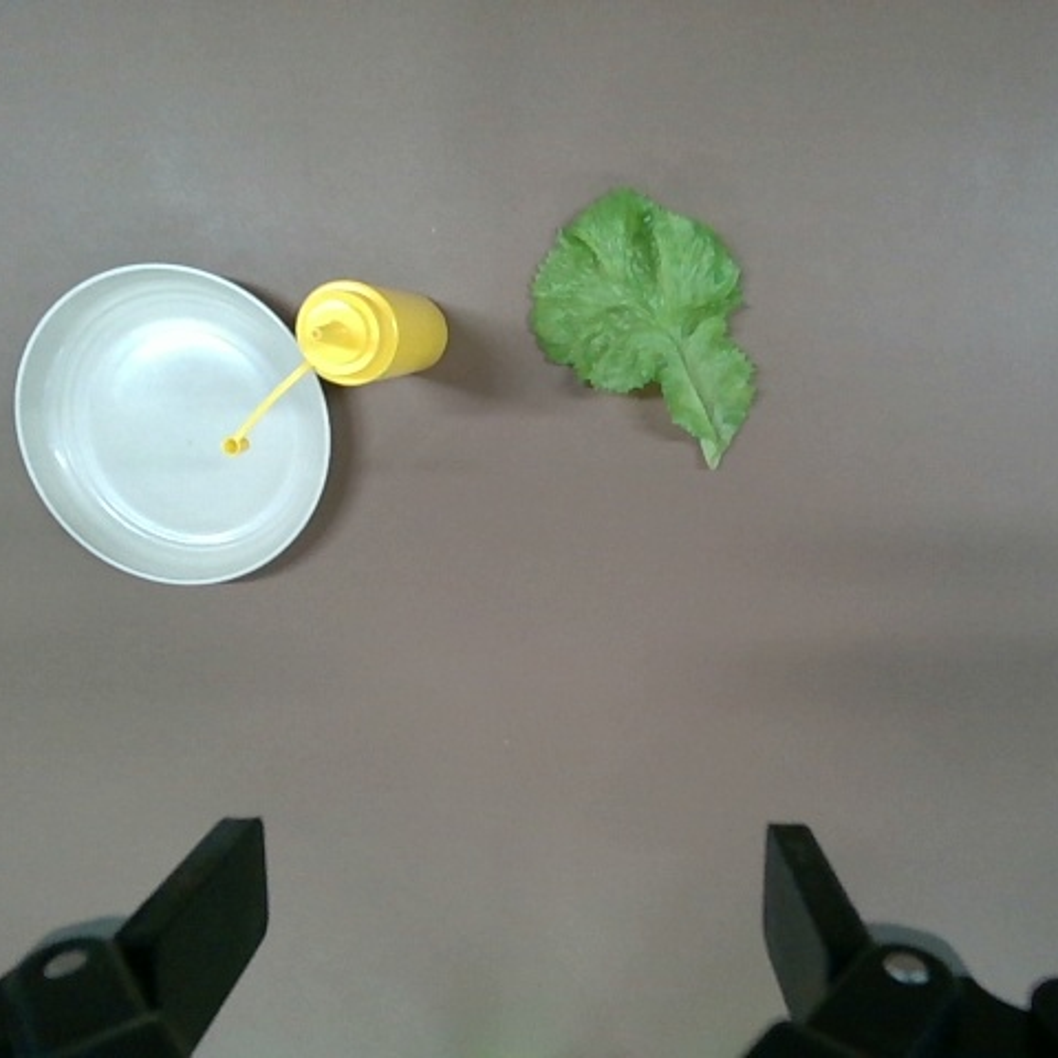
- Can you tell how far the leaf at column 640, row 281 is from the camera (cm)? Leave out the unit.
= 50.9
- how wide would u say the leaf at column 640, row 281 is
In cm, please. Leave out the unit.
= 14.2
